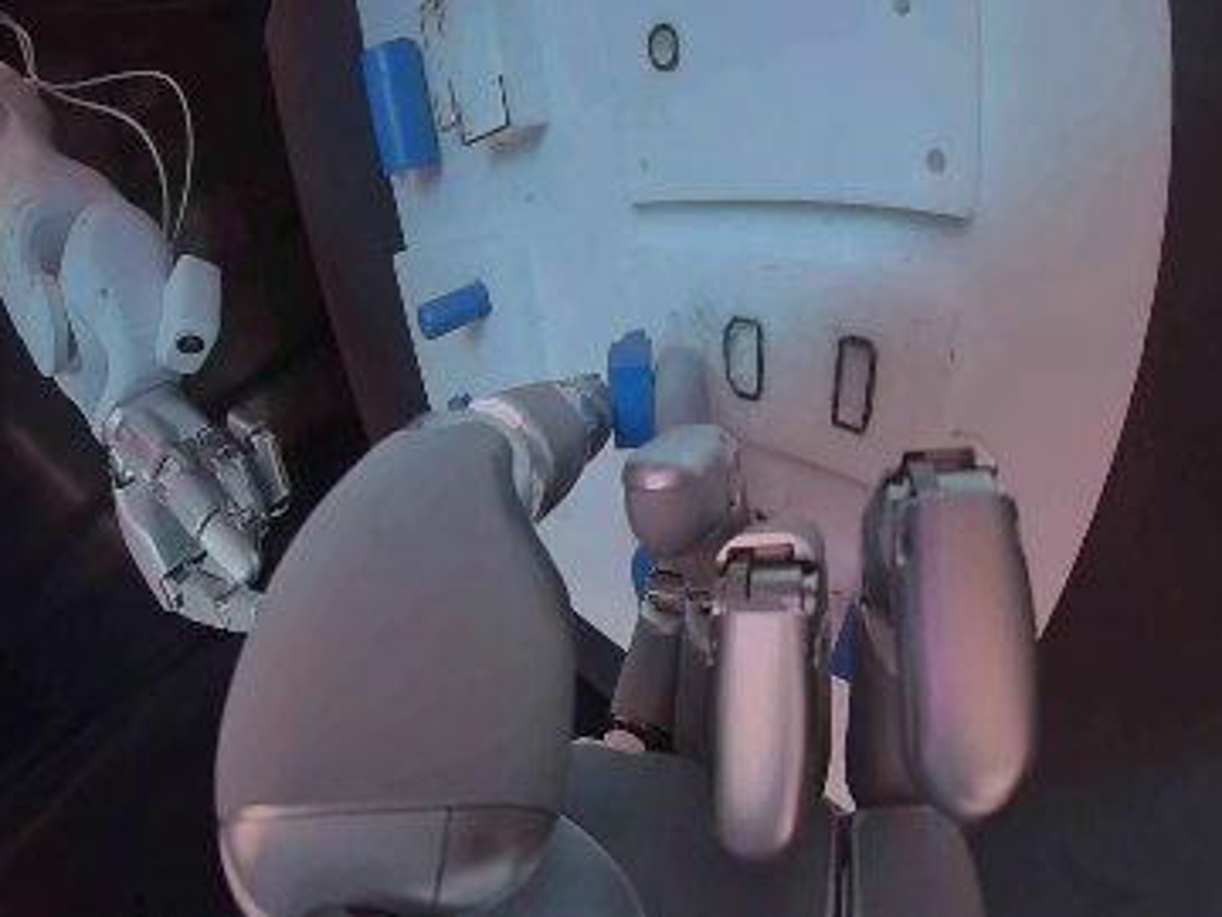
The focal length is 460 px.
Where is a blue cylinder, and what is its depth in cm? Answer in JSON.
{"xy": [395, 73], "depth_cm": 18.9}
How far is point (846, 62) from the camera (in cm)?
8.3
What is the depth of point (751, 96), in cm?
10.5
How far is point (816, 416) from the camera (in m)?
0.131
